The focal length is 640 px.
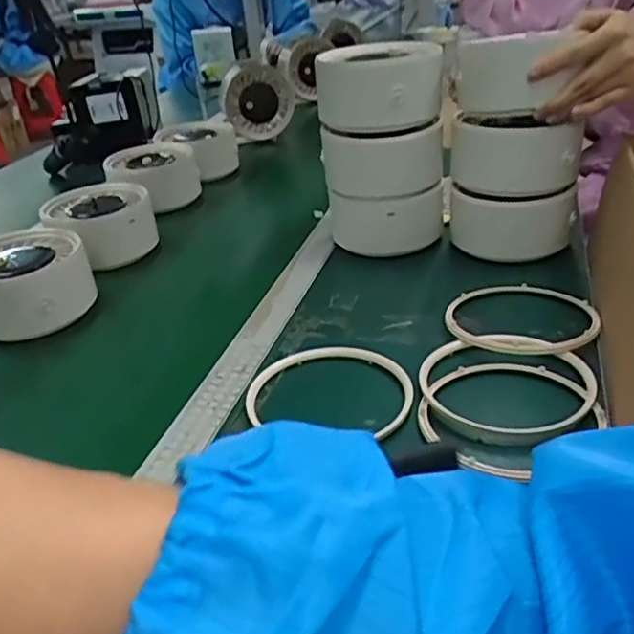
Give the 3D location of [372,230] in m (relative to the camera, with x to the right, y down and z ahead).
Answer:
(0.067, -0.104, 0.782)

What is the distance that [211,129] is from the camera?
1.147m

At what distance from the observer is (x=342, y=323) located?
2.136ft

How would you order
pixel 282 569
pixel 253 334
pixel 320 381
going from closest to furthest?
pixel 282 569 < pixel 320 381 < pixel 253 334

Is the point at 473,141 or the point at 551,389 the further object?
the point at 473,141

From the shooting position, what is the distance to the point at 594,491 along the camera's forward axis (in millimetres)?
229

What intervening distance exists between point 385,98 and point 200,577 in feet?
2.019

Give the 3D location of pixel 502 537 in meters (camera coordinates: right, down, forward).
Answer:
(0.067, 0.080, 0.233)

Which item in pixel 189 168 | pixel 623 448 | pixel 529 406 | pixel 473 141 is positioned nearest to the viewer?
pixel 623 448

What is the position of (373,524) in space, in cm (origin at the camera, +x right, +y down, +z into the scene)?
(1.5, 5.6, 17.2)

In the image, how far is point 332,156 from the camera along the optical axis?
748mm

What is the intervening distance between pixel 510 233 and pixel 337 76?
263mm

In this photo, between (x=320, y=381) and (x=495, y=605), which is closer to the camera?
(x=495, y=605)

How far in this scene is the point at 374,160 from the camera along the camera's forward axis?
74.0cm

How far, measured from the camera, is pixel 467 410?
49.4 centimetres

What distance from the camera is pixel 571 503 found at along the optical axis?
0.765ft

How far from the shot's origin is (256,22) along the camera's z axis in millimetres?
1690

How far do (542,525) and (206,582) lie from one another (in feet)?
0.437

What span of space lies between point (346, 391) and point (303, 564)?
1.302ft

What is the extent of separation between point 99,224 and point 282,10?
1.752m

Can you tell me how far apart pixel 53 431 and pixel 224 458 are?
659 millimetres

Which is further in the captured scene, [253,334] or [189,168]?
[189,168]

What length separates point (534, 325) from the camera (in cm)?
61.3
